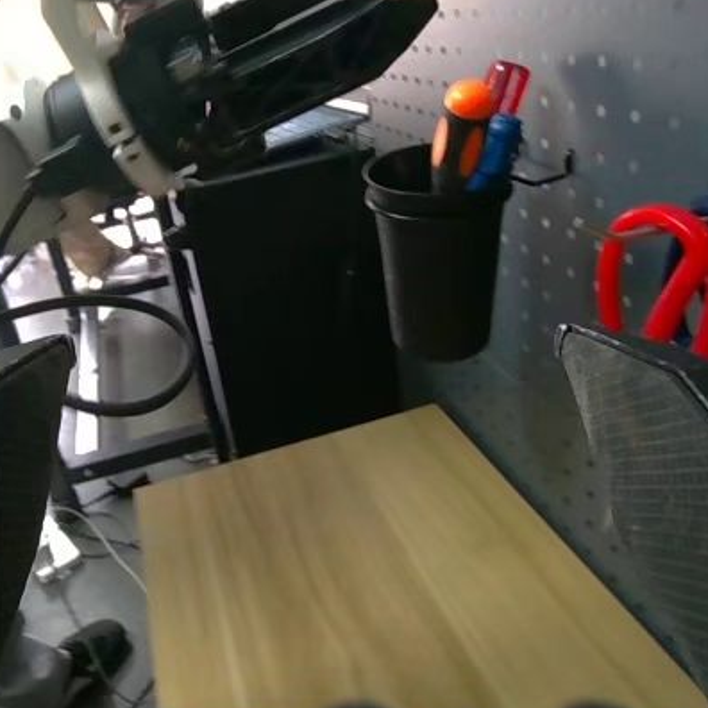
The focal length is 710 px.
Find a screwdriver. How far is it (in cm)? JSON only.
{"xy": [469, 106], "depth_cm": 35.0}
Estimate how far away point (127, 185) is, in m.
0.264
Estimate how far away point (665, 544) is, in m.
0.079
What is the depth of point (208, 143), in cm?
25.4
